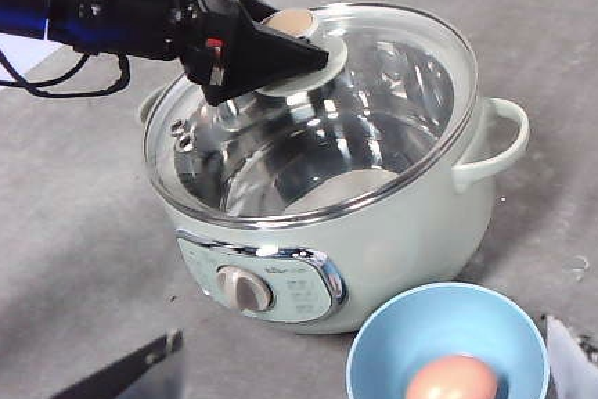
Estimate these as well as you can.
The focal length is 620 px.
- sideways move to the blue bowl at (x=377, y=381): right: 0.3 cm
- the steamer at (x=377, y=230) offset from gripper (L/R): right: 0.3 cm
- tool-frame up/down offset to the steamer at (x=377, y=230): down: 6.5 cm
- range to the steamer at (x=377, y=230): 37.3 cm
